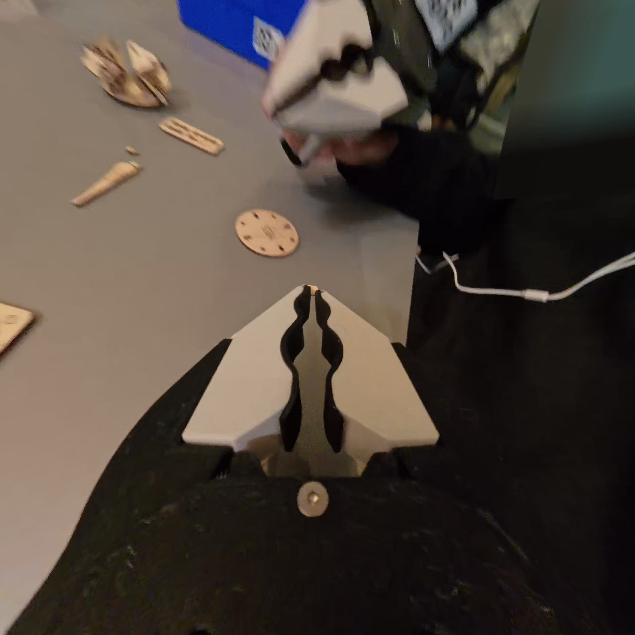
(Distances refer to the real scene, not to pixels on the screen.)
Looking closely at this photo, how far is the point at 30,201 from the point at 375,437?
10.08 inches

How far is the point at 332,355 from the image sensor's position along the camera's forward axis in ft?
0.35

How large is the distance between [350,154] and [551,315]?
0.21 m

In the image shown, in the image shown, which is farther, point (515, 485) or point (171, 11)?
point (171, 11)

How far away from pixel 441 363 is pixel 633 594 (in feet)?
0.45

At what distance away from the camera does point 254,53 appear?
383 mm

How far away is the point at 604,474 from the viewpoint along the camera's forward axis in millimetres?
143

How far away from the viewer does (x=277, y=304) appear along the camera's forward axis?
118mm

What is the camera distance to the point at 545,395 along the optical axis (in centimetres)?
17.0

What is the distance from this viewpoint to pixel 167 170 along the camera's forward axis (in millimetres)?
232

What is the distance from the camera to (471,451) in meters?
0.06

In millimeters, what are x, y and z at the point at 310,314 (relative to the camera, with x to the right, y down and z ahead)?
(-3, -2, 124)

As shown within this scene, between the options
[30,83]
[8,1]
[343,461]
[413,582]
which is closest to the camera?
[413,582]

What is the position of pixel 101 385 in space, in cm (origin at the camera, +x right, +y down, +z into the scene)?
(-11.3, 3.6, 13.9)

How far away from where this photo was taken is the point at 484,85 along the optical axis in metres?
1.46

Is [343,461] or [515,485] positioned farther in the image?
[343,461]

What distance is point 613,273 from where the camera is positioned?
0.564 ft

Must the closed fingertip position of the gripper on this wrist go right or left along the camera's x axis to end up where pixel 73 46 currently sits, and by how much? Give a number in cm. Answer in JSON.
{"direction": "left", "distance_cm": 25.3}

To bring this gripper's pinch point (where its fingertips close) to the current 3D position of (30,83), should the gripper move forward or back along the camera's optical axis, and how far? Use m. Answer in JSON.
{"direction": "forward", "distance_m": 0.078}

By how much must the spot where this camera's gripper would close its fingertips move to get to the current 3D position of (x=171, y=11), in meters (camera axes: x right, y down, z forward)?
(-0.216, -0.437, 0.240)

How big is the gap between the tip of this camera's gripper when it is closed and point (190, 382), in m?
0.09

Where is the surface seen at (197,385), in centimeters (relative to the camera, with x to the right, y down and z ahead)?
(-3.5, 2.0, 7.8)

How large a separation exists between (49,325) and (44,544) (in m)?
0.10

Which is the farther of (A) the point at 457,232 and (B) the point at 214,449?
(A) the point at 457,232

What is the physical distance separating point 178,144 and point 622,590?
42.0 cm

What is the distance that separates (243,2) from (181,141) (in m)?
0.25

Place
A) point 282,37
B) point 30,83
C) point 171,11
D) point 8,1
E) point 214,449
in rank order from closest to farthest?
point 214,449, point 30,83, point 8,1, point 282,37, point 171,11
